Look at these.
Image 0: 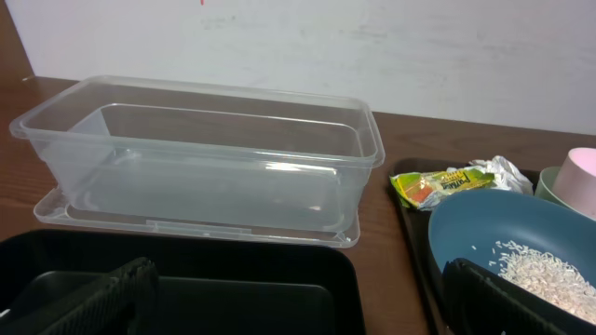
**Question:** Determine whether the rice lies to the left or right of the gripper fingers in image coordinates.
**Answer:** right

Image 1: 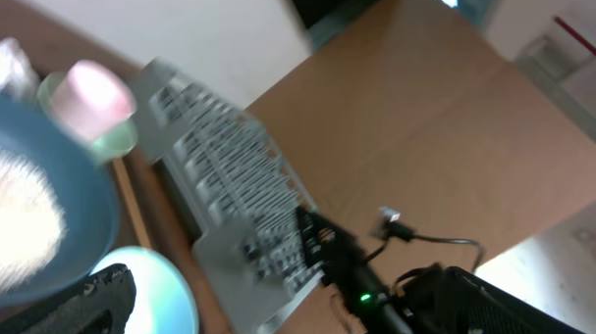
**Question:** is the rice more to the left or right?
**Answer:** left

